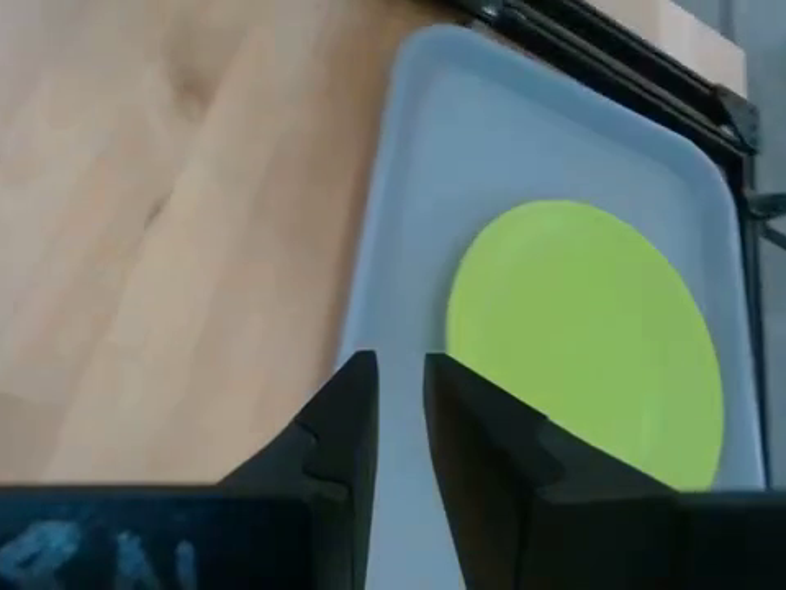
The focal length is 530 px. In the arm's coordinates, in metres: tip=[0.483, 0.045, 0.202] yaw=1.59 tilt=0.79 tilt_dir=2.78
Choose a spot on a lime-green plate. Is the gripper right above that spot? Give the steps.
Lime-green plate: pixel (591, 335)
Where the gripper would land: (239, 454)
Gap right in the image ≈ 0.260 m
Gap up in the image ≈ 0.095 m
Image right, in the arm's axes = (cos(yaw), sin(yaw)) = (cos(1.59), sin(1.59)) = (-0.019, 1.000)
Image up, in the arm's axes = (-sin(yaw), cos(yaw)) = (-1.000, -0.019)
Move = gap right × image right + gap up × image up = 0.260 × (-0.019, 1.000) + 0.095 × (-1.000, -0.019) = (-0.100, 0.258) m
New position = tip + move = (0.483, 0.045) + (-0.100, 0.258) = (0.383, 0.303) m
Distance to move = √((-0.100)² + 0.258²) = 0.277 m
Lined up (within 0.02 m)? 0.277 ≥ 0.02, so no
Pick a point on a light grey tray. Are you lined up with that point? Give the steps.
Light grey tray: pixel (403, 215)
Where the gripper would land: (239, 454)
Gap right in the image ≈ 0.102 m
Gap up in the image ≈ 0.166 m
Image right, in the arm's axes = (cos(yaw), sin(yaw)) = (cos(1.59), sin(1.59)) = (-0.019, 1.000)
Image up, in the arm's axes = (-sin(yaw), cos(yaw)) = (-1.000, -0.019)
Move = gap right × image right + gap up × image up = 0.102 × (-0.019, 1.000) + 0.166 × (-1.000, -0.019) = (-0.168, 0.099) m
New position = tip + move = (0.483, 0.045) + (-0.168, 0.099) = (0.315, 0.144) m
Distance to move = √((-0.168)² + 0.099²) = 0.195 m
Lined up (within 0.02 m)? 0.195 ≥ 0.02, so no
